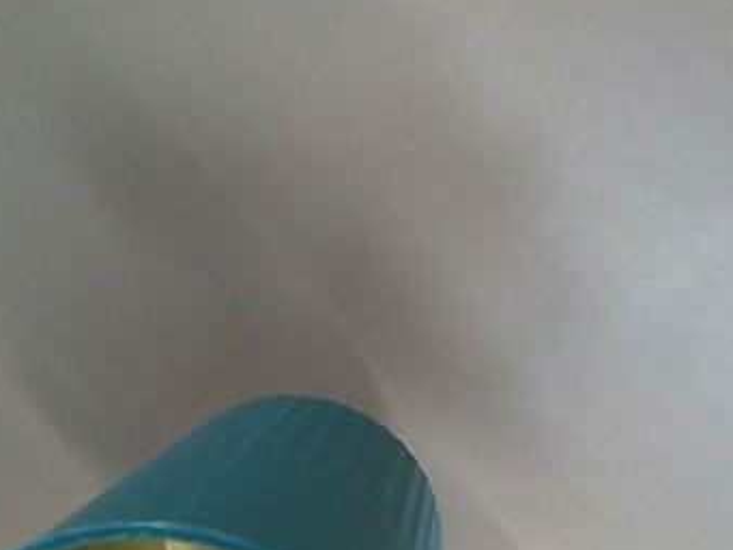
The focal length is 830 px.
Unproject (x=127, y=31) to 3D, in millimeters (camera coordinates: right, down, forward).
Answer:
(-68, -70, 260)

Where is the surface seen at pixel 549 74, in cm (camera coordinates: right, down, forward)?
(5.3, -5.8, 24.1)

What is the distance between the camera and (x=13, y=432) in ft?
0.916

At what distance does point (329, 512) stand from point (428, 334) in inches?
4.55

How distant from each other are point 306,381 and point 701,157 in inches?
5.37

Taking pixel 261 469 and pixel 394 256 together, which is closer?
pixel 261 469

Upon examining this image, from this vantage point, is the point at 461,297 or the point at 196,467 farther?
the point at 461,297

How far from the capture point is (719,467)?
0.244 meters

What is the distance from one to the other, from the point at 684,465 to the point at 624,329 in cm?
4.7

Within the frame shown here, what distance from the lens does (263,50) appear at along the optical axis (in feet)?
0.833

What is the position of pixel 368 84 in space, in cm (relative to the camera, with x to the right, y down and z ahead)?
(0.1, -5.5, 25.0)

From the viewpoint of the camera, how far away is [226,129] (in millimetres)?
258

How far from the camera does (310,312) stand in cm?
25.9

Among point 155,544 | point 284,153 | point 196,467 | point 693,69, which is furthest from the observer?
point 284,153

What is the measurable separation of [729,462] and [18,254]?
23.0cm

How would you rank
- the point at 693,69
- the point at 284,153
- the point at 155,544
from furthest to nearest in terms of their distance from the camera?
the point at 284,153
the point at 693,69
the point at 155,544

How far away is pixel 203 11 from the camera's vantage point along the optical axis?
0.256 meters

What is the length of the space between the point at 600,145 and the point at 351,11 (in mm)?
81

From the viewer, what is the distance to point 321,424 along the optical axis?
0.186 m

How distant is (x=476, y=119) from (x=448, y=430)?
0.095m

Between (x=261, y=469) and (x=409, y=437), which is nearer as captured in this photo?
(x=261, y=469)

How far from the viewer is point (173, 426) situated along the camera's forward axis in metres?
0.270

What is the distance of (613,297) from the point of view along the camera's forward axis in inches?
9.61
